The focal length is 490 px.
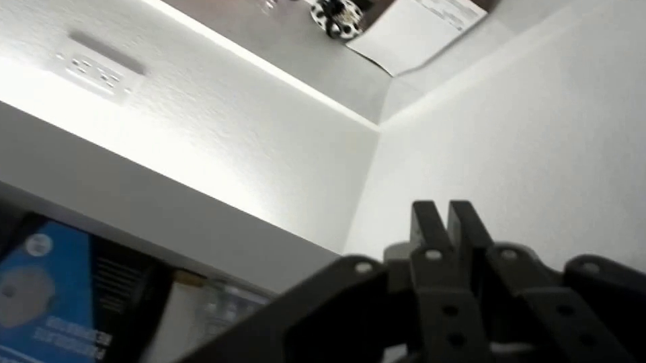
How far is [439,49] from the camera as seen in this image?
79.0cm

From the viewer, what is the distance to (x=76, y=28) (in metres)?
0.75

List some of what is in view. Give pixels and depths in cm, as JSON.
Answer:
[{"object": "blue box", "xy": [42, 314], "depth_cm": 47.1}, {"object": "black-and-white spotted dish", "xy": [327, 13], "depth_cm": 86.8}, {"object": "brown box", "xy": [429, 2], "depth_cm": 70.6}]

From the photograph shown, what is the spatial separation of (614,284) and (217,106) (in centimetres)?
75.9

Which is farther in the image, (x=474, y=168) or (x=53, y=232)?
(x=474, y=168)

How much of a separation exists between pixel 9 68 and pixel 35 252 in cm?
35.7

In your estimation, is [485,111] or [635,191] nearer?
[635,191]

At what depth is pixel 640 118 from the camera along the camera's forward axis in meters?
0.41

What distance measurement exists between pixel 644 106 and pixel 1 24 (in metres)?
0.80

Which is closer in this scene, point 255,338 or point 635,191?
point 255,338

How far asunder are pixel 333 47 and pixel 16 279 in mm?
623

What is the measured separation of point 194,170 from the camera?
78.4cm

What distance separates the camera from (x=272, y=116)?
0.85 metres

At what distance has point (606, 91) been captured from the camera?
0.45 metres

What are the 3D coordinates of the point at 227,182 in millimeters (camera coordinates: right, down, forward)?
(-152, 2, 800)

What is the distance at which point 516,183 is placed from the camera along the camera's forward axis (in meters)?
0.51

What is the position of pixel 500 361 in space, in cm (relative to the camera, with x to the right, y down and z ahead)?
(3.3, 3.3, 8.9)

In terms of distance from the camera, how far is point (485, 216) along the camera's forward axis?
0.54 meters
